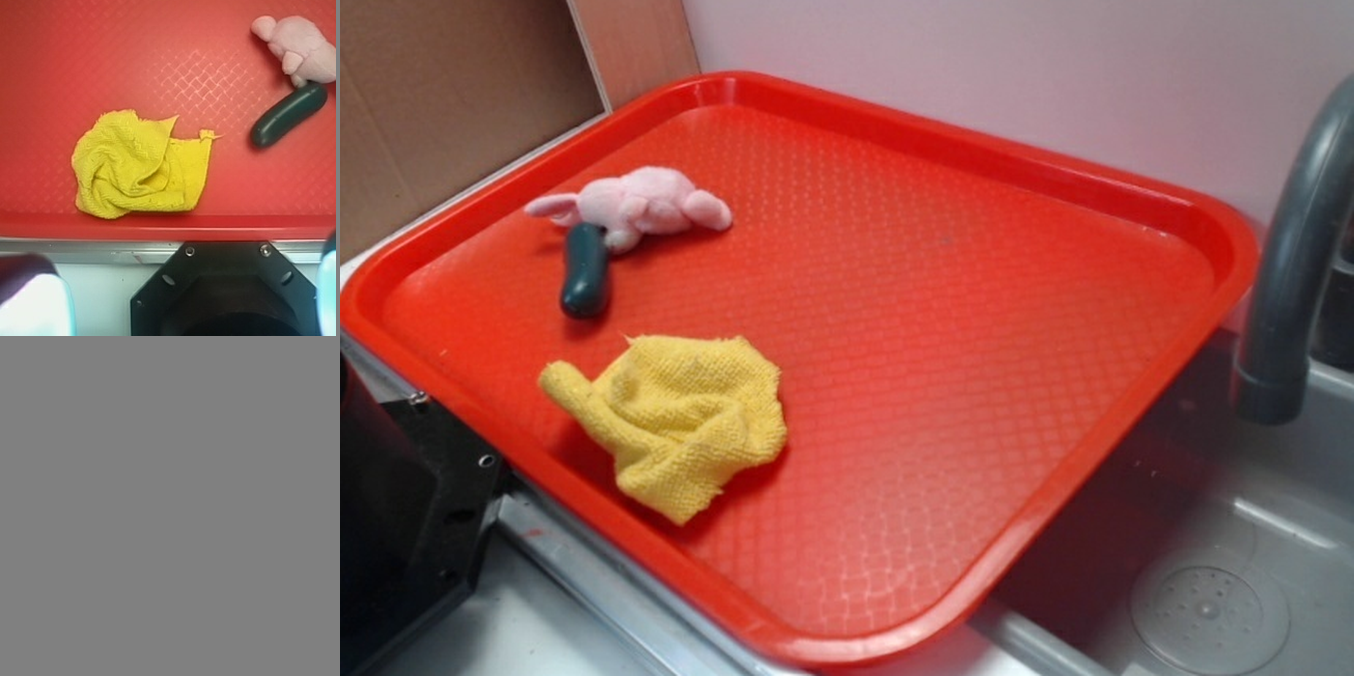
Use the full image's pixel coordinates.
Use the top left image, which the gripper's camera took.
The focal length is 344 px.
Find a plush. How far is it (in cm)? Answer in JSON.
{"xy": [306, 55], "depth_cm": 25.7}
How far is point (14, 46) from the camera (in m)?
0.28
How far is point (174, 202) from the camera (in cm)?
25.0
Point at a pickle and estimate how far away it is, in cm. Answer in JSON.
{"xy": [287, 116], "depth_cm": 26.6}
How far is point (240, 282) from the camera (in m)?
0.24
